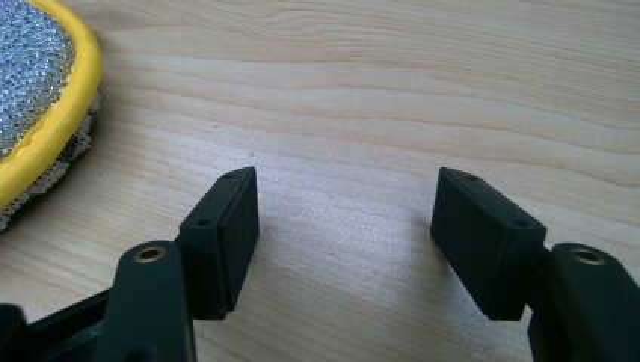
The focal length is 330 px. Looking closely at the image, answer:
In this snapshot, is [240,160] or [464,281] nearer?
[464,281]

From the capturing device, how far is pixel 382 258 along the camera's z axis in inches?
4.14

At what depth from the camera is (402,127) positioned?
130 millimetres

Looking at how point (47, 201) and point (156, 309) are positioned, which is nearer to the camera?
point (156, 309)

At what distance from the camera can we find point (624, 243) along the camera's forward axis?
109 mm

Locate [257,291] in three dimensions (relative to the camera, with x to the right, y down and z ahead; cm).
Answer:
(-1.9, 3.4, 10.0)

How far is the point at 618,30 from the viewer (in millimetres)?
161

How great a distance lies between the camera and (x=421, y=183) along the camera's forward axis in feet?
0.389

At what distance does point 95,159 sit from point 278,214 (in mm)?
73

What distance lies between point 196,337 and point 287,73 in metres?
0.107

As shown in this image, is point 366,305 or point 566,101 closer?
point 366,305

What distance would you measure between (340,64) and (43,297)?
13.7cm

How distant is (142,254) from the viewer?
2.46 inches

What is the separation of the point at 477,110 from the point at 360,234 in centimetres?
7.5

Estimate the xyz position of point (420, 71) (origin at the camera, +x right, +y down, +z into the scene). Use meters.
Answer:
(0.045, -0.049, 0.146)

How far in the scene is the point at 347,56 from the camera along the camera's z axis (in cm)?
14.9

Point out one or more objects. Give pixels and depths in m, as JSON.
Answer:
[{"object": "scrubber", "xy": [36, 91], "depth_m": 0.100}]

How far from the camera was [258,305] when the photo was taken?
0.321 ft
